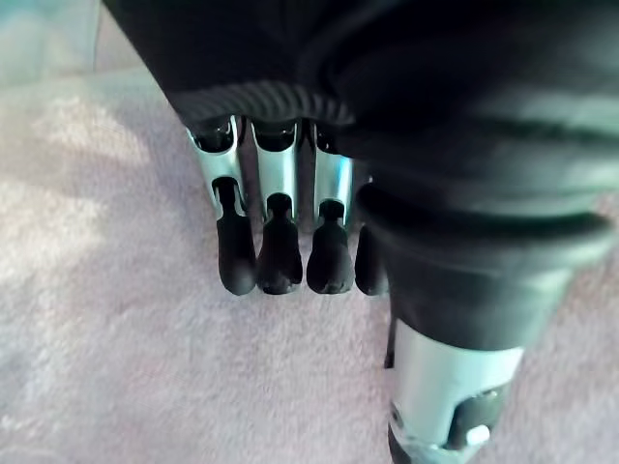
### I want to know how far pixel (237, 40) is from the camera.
5.5 cm

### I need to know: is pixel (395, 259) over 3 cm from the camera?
Yes

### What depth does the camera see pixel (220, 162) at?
11.9 cm

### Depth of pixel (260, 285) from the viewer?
12.1 cm

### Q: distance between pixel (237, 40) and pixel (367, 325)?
11.9 cm

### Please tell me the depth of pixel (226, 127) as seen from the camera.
10.9 cm

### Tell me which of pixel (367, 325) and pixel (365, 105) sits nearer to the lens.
Pixel (365, 105)

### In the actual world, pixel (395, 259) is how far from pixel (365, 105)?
3.1 cm

